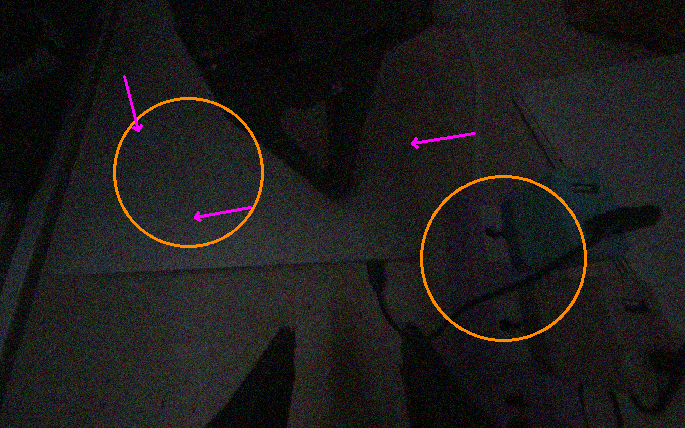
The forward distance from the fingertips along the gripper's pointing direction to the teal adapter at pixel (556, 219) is 4.0 cm.
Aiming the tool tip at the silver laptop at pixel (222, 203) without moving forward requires 7.8 cm left and 2.4 cm up.
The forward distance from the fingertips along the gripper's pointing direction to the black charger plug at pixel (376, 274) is 5.9 cm.
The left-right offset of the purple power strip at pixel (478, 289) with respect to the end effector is 7.8 cm right.
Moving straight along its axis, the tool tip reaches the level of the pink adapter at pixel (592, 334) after 0.9 cm.
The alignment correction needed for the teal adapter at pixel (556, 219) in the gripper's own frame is 10.2 cm right and 3.3 cm up.
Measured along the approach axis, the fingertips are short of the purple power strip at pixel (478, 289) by 4.5 cm.
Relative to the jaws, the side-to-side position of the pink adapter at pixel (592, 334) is 10.8 cm right.
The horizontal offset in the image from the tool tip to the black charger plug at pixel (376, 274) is 2.0 cm right.
